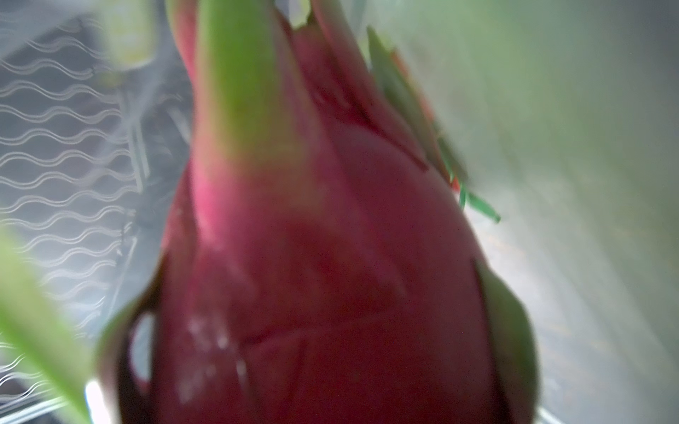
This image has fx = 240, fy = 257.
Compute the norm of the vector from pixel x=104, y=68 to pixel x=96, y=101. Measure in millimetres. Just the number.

70

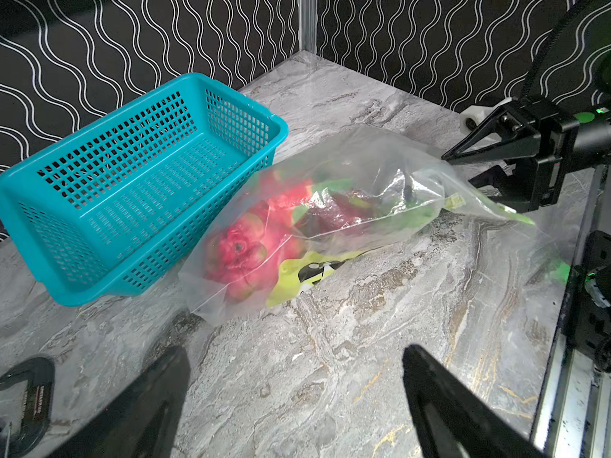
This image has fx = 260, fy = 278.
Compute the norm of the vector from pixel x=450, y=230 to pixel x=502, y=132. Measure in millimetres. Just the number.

177

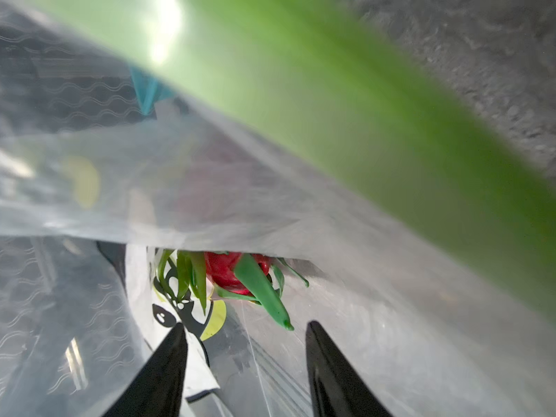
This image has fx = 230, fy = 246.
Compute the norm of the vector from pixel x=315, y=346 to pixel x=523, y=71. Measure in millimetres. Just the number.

147

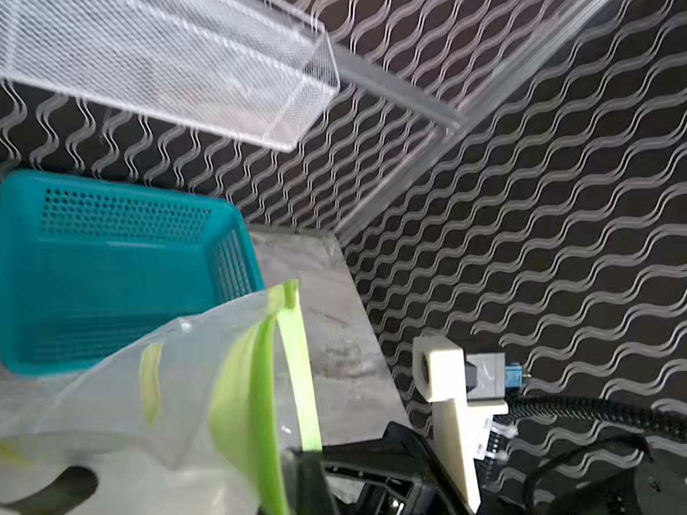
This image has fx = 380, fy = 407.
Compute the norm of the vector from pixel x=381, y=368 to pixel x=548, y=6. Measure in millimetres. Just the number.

723

